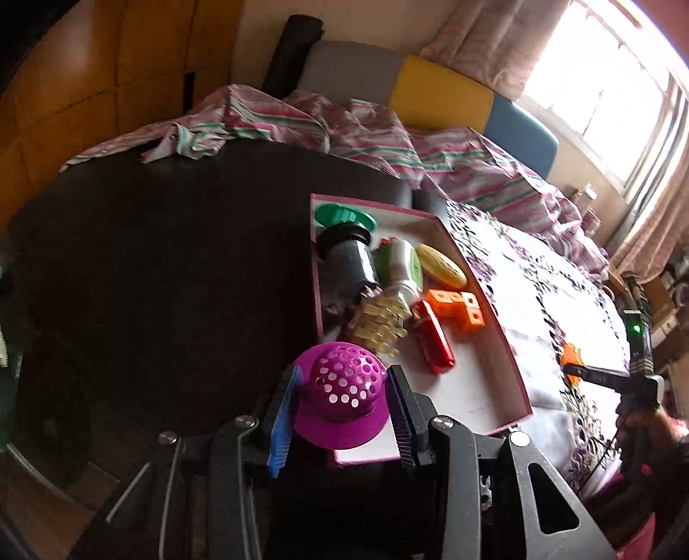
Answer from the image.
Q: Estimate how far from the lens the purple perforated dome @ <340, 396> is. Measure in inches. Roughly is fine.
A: About 4 inches.
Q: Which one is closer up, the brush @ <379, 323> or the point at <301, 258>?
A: That would be the brush @ <379, 323>.
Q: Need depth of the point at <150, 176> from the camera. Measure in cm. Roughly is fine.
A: 34 centimetres or so.
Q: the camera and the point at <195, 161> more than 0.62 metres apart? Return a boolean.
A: false
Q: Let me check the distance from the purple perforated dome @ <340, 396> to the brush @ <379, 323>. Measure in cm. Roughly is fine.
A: 9 centimetres or so.
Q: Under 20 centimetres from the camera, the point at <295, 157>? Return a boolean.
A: false
